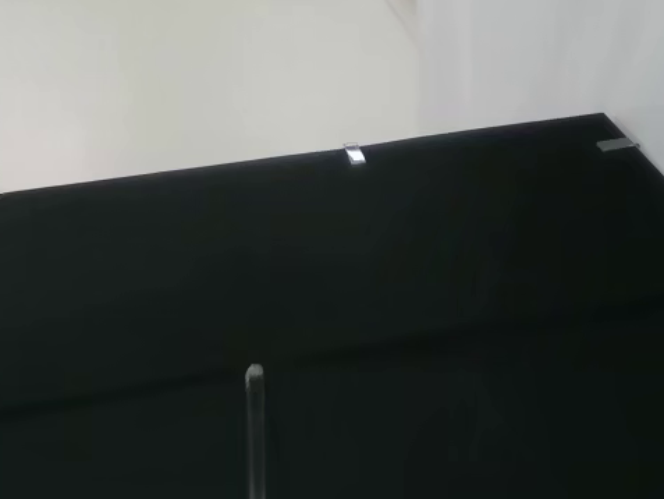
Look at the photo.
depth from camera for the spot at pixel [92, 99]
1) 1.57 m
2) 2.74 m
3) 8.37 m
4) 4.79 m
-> 2
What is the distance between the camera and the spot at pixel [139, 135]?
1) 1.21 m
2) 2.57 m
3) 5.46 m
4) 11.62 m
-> 2
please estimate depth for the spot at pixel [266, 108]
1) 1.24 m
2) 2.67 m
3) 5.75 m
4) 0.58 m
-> 2
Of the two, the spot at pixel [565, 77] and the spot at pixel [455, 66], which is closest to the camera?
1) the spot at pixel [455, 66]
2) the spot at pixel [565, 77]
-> 2
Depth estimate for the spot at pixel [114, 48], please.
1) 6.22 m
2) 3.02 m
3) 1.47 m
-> 2
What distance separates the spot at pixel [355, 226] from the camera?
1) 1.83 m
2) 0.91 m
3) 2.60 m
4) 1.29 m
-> 2
